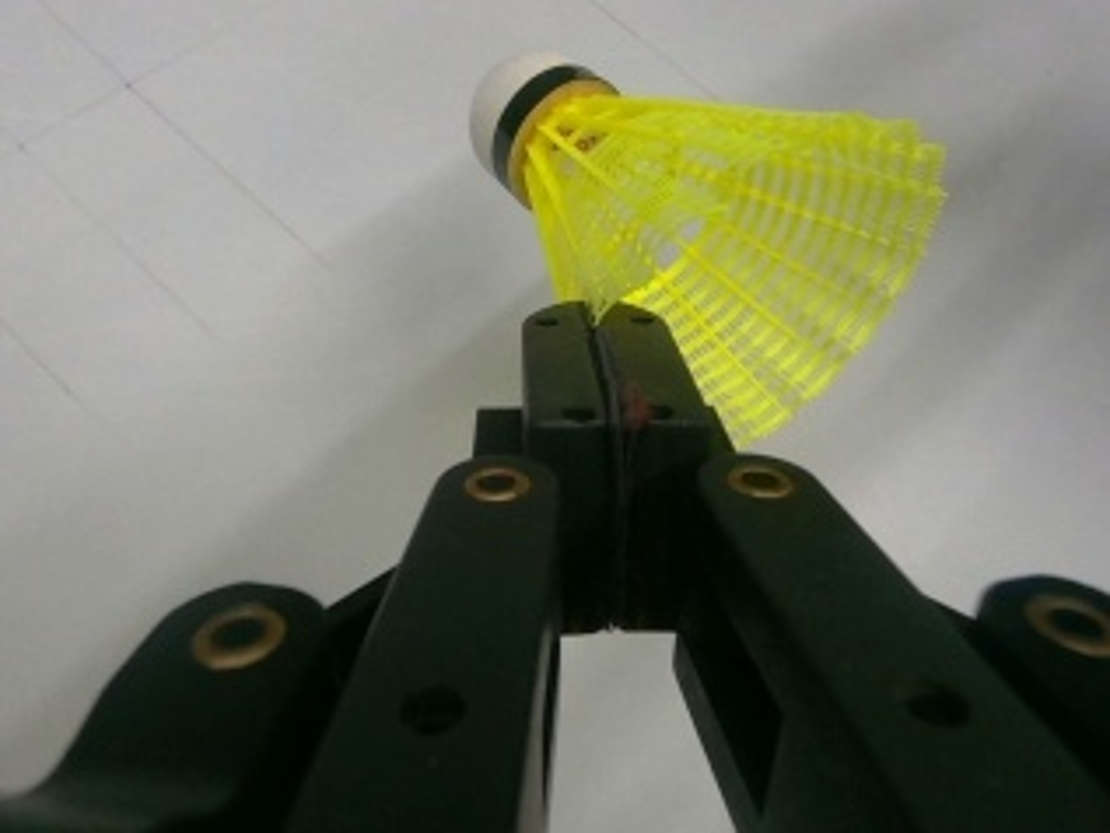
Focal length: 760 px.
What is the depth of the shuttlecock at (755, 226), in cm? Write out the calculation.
Physical size ≈ 7.2 cm
Endpoints: (545, 53), (875, 325)
Size in the image = √((875 - 545)² + (325 - 53)²) = 428 px
Depth = focal length · physical size / size in the image = 760 · 7.2 / 428 = 12.8 cm
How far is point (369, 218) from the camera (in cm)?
19.1
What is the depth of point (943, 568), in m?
0.179
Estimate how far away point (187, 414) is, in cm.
16.6
